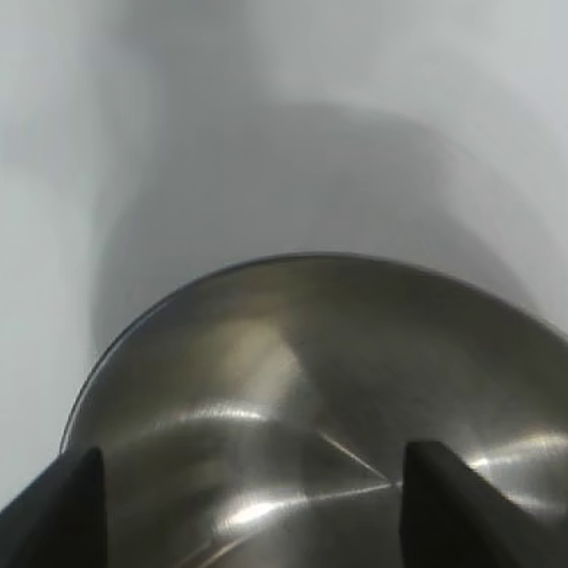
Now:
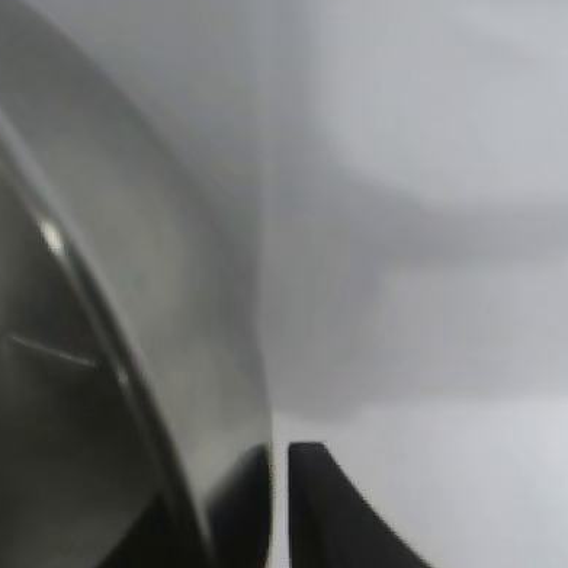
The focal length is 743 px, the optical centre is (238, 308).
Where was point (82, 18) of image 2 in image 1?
[172, 236]
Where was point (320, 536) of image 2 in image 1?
on the gripper
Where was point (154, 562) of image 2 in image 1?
on the gripper
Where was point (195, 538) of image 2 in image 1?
on the gripper
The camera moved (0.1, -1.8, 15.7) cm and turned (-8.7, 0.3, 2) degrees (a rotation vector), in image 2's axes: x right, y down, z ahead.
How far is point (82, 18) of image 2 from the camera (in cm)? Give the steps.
Match in image 1: (172, 236)
Lens distortion: small
With the camera's turn undone = (172, 236) rotated by (8.7, -0.3, -2) degrees = (162, 122)
Shift in y = 122 − 18 = 104 px
Pixels from centre = 122 − 308 = -186 px
Depth = (focal length × move down − pixels from centre × move ahead) / shift = (743 × (-1.8) − (-186) × 15.7) / 104 = (-1337.4 − (-2920.2)) / 104 = 1582.8 / 104 = 15.2 cm
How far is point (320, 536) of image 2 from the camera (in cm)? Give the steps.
Match in image 1: it moves with the camera, so can't triangulate
Depth by eye ≈ 8.9 cm
